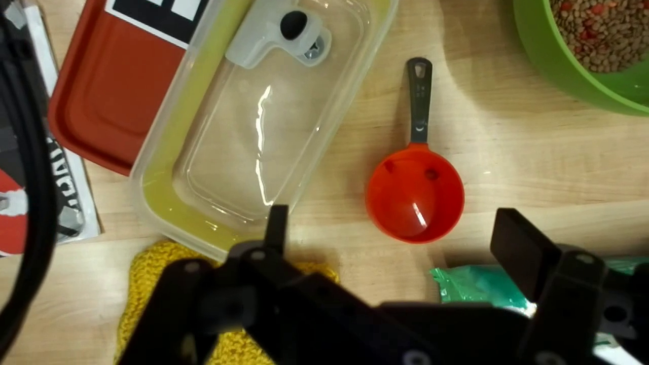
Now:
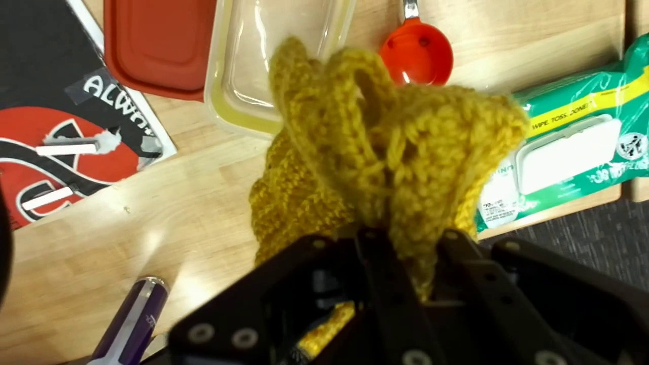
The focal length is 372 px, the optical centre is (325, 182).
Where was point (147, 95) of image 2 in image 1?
[85, 160]
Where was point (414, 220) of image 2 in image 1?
moved
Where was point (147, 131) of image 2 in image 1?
[71, 201]
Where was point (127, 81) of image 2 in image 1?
[66, 140]
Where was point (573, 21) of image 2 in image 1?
[622, 192]
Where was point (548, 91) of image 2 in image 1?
hidden
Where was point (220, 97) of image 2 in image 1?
[165, 183]
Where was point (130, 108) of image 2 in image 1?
[60, 170]
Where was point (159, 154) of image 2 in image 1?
[75, 232]
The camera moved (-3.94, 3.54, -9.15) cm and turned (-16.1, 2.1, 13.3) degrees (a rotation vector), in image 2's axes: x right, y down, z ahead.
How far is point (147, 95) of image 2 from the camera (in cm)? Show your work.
Same point in image 1: (85, 160)
Lens distortion: small
Without the rotation = (85, 160) rotated by (16.1, -2.1, -13.3) degrees = (45, 112)
Parallax in x = 45 - 147 = -102 px
Pixels from centre = 45 - 325 = -280 px
Depth = (focal length · move right - pixels from centre · move ahead) / parallax = (372 · (-3.94) - (-280) · (-9.15)) / (-102) = (-1465.68 - 2562) / (-102) = -4027.68 / (-102) = 39.5 cm
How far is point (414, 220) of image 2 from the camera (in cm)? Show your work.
Same point in image 1: it moved, so can't triangulate
Depth by eye ≈ 13.1 cm
